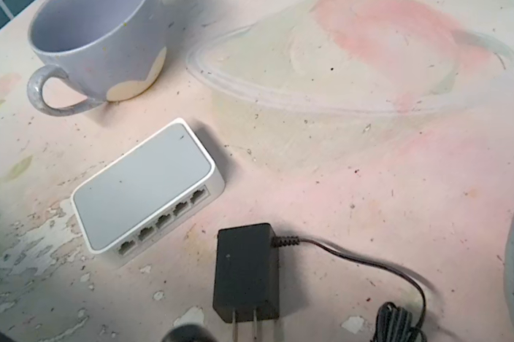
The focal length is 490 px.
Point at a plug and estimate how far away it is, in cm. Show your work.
Position in the image: (244, 270)
Edge pixels: (214, 282), (278, 282)
Apparent span = 278 − 214 = 64 px
Real span ≈ 3.8 cm
Depth = focal length × real span ÷ apparent span = 490 × 3.8 ÷ 64 = 29.1 cm
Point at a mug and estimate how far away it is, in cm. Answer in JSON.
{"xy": [118, 66], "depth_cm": 41.5}
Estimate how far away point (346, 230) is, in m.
0.32
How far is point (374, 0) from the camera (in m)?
0.44
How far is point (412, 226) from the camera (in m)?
0.30
